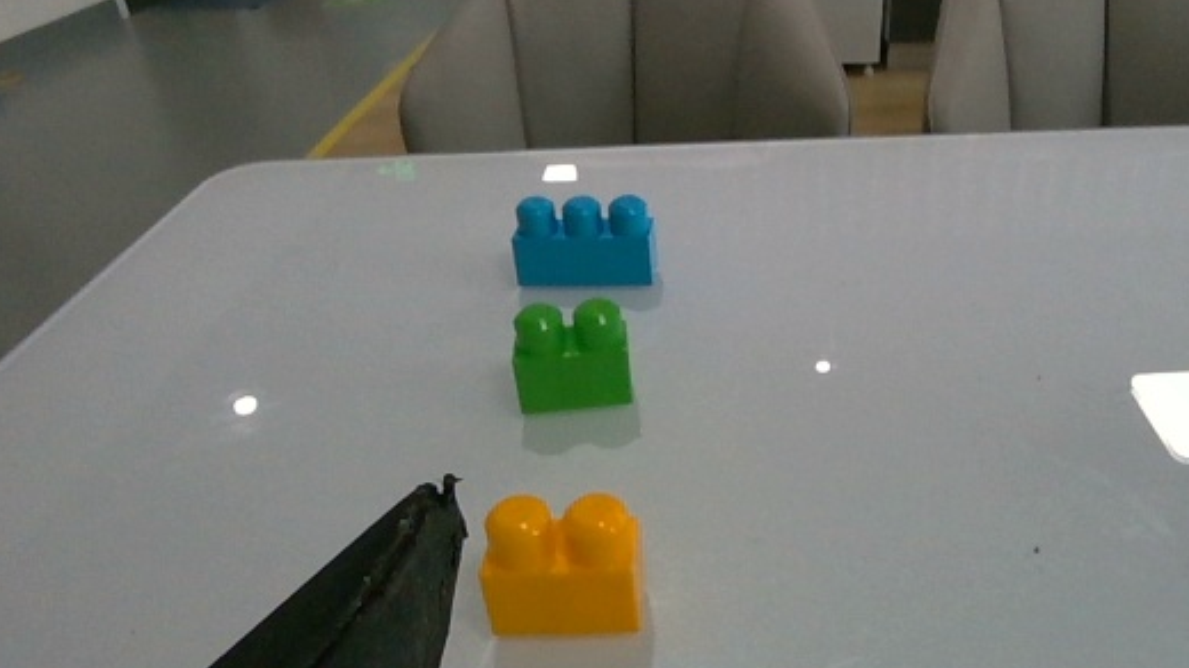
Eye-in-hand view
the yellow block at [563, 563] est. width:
6.5 cm
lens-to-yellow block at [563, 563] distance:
36.9 cm
